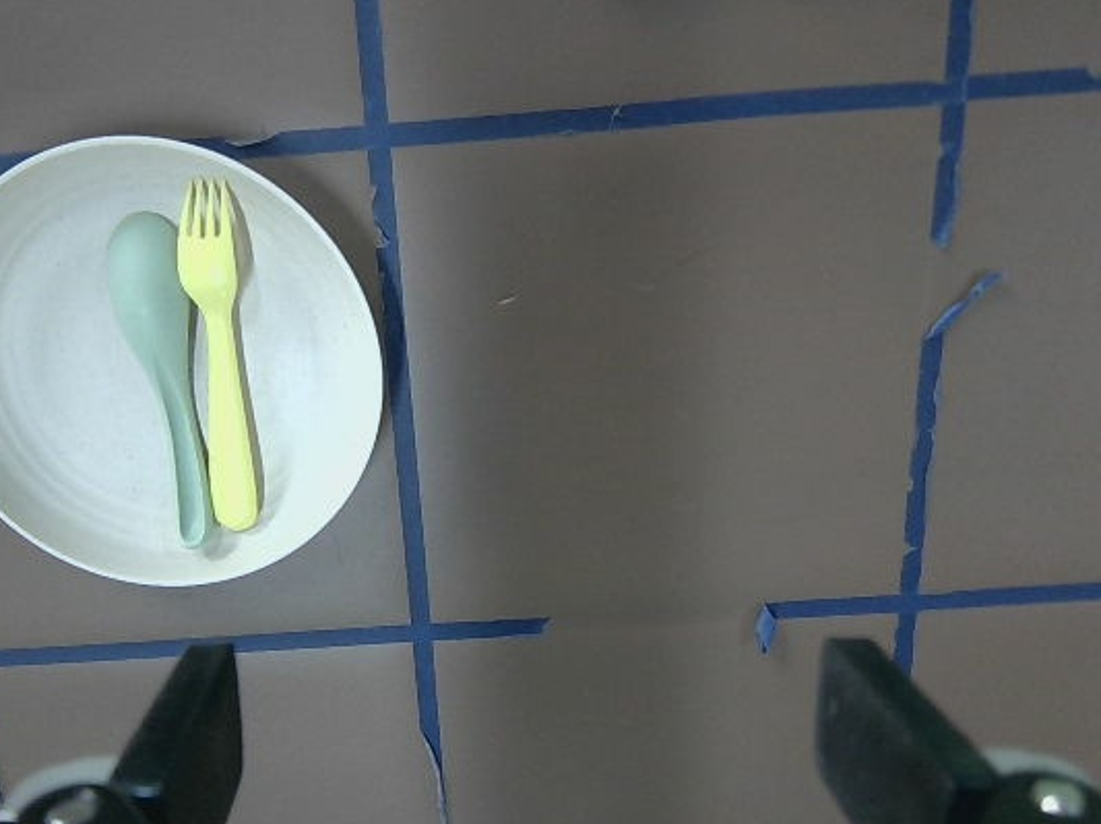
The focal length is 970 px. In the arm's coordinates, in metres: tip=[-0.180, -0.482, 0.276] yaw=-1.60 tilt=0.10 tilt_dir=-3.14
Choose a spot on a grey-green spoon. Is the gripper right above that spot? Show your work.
Grey-green spoon: pixel (153, 308)
Spot straight below the gripper: (494, 325)
Offset right in the image ~ -0.146 m
Offset up in the image ~ 0.013 m
Image right, in the arm's axes = (cos(yaw), sin(yaw)) = (cos(-1.60), sin(-1.60)) = (-0.029, -1.000)
Image up, in the arm's axes = (-sin(yaw), cos(yaw)) = (1.000, -0.029)
Move = offset right * image right + offset up * image up = -0.146 * (-0.029, -1.000) + 0.013 * (1.000, -0.029) = (0.017, 0.146) m
Target = tip + move = (-0.180, -0.482) + (0.017, 0.146) = (-0.163, -0.336) m
Distance to move = sqrt(0.017**2 + 0.146**2) = 0.147 m
Lined up (within 0.02 m)? 0.147 >= 0.02, so no
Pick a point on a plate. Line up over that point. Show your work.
Plate: pixel (48, 412)
Spot straight below the gripper: (494, 325)
Offset right in the image ~ -0.204 m
Offset up in the image ~ -0.036 m
Image right, in the arm's axes = (cos(yaw), sin(yaw)) = (cos(-1.60), sin(-1.60)) = (-0.029, -1.000)
Image up, in the arm's axes = (-sin(yaw), cos(yaw)) = (1.000, -0.029)
Move = offset right * image right + offset up * image up = -0.204 * (-0.029, -1.000) + (-0.036) * (1.000, -0.029) = (-0.030, 0.205) m
Target = tip + move = (-0.180, -0.482) + (-0.030, 0.205) = (-0.210, -0.277) m
Distance to move = sqrt((-0.030)**2 + 0.205**2) = 0.207 m
Lined up to begin with (within 0.02 m)? 0.207 >= 0.02, so no
